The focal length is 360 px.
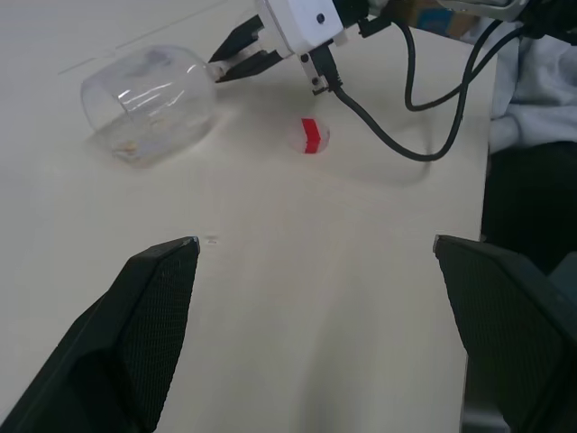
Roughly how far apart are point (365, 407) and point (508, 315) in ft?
0.406

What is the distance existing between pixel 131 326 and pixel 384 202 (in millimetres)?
230

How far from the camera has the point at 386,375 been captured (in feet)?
0.596

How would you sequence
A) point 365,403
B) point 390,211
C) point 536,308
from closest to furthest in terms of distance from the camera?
point 536,308 → point 365,403 → point 390,211

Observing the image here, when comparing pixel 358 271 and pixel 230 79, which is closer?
pixel 358 271

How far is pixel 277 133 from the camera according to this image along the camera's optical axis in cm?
30.6

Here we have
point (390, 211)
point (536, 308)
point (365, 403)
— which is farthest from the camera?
point (390, 211)

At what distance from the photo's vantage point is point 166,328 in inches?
2.95

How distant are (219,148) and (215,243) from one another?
0.309ft

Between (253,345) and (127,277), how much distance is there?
0.123m

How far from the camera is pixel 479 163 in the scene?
318 mm

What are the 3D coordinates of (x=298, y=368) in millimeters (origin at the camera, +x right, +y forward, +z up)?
(4, 177, -75)

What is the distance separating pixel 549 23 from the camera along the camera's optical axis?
239 mm

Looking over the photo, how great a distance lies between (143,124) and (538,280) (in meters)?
0.262

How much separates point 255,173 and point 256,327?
123 millimetres

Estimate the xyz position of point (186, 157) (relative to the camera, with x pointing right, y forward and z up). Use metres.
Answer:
(-0.080, 0.270, 0.046)

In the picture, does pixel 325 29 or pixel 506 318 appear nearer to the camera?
pixel 506 318

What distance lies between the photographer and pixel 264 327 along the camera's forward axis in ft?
0.618

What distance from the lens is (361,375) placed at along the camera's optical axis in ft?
0.591

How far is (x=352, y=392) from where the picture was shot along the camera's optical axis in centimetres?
17.4

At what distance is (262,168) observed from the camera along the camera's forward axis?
27.5cm

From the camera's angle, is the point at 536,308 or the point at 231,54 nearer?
the point at 536,308

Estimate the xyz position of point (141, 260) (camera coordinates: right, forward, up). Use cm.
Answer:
(-3.2, 7.6, -0.9)
